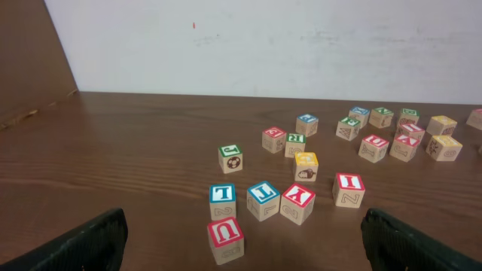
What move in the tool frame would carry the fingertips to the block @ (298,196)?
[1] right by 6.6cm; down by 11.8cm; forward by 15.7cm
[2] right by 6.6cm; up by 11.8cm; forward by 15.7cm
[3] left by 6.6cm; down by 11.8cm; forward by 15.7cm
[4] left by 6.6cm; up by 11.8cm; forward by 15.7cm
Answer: [1] right by 6.6cm; down by 11.8cm; forward by 15.7cm
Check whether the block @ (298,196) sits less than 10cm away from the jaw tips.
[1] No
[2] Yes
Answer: [1] No
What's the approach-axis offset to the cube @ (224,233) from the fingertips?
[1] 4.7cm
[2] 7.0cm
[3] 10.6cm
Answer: [3] 10.6cm
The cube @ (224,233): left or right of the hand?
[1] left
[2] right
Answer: [1] left
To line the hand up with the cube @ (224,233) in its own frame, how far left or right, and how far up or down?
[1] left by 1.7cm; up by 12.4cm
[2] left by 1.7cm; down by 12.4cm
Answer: [2] left by 1.7cm; down by 12.4cm
